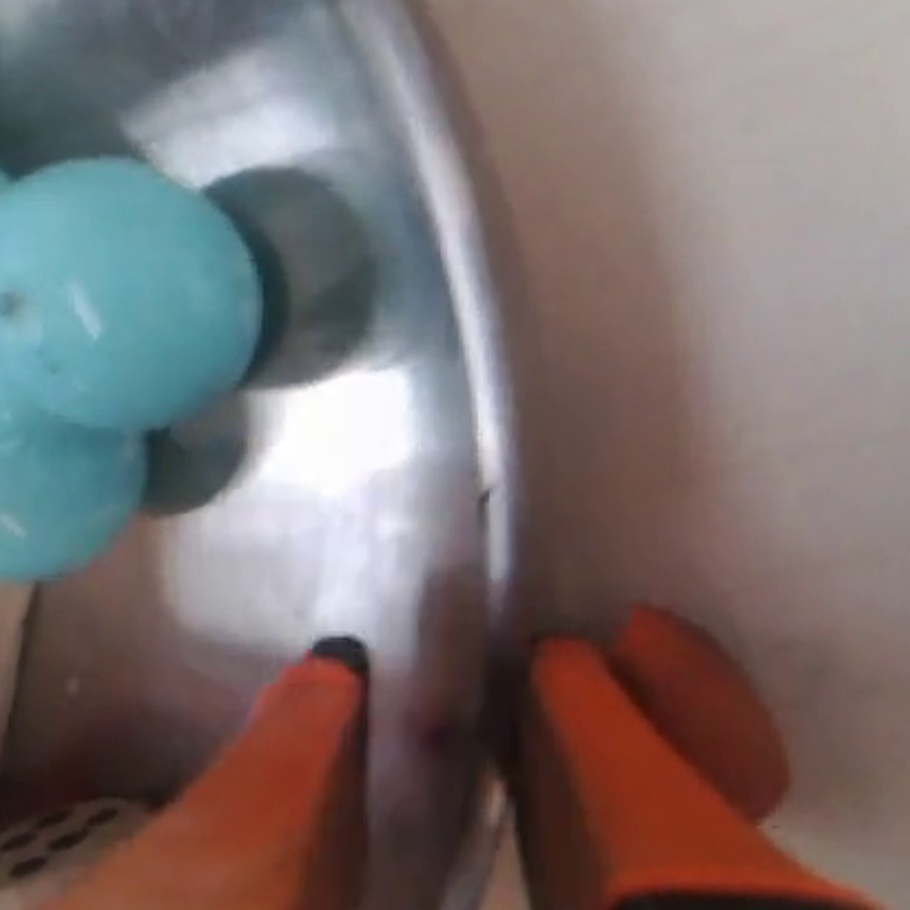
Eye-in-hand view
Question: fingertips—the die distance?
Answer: 2.2 inches

